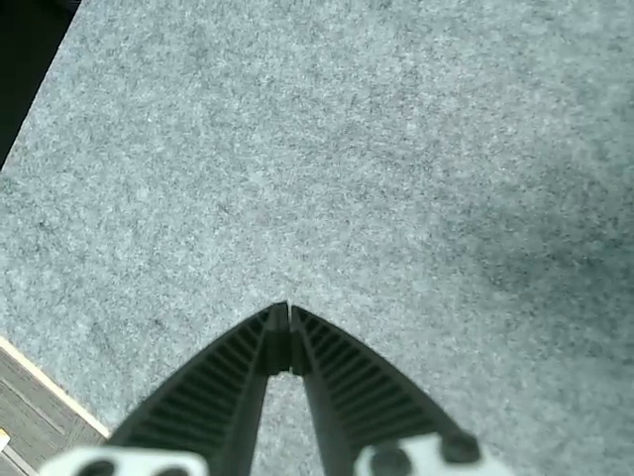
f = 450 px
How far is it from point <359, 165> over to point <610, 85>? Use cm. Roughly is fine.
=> About 12 centimeters, straight-line.
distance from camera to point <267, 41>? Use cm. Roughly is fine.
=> That's 23 centimeters.
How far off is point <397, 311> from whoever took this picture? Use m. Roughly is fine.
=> Around 0.23 meters.
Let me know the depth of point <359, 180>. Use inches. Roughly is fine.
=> Roughly 9 inches from the viewpoint.
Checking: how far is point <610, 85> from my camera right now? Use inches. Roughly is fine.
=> Its depth is about 8 inches.
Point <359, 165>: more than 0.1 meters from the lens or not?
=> yep
